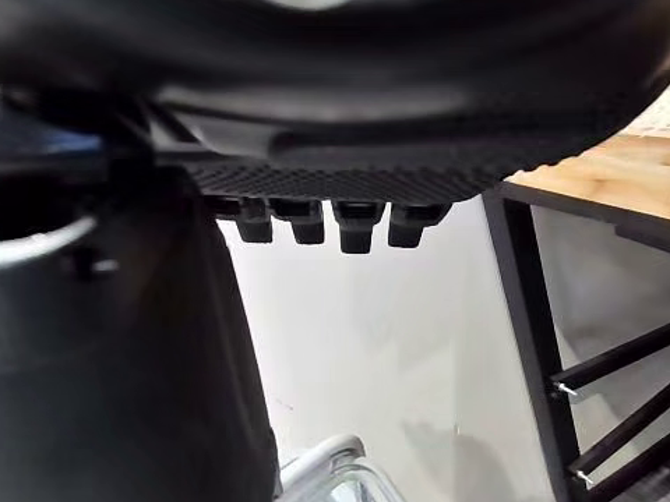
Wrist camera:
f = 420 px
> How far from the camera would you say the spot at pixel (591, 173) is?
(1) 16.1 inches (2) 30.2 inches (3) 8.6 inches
(1)
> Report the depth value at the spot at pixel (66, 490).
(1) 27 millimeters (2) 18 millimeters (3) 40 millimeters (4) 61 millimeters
(4)
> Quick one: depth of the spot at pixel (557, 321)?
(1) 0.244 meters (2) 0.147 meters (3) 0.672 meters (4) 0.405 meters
(3)
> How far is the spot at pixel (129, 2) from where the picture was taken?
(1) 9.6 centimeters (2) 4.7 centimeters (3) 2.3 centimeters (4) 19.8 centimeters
(2)
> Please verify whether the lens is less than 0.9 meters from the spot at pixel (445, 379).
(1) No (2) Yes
(2)
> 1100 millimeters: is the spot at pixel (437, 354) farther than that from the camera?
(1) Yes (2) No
(2)
